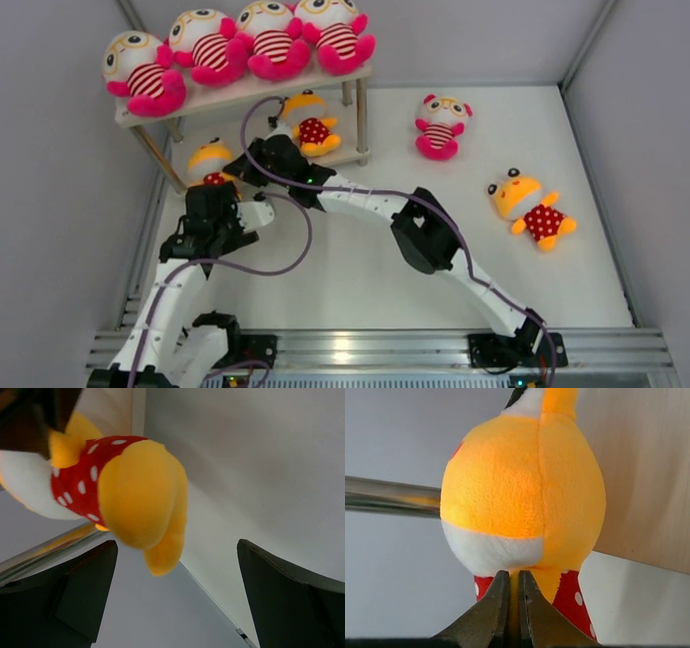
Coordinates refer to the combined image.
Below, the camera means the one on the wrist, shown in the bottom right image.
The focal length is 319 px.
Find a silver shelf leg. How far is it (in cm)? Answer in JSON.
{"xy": [347, 491], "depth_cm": 21.4}
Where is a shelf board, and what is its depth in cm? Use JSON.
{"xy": [687, 455], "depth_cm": 15.3}
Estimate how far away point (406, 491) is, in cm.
23.2
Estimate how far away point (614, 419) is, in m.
0.199
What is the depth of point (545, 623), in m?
0.084
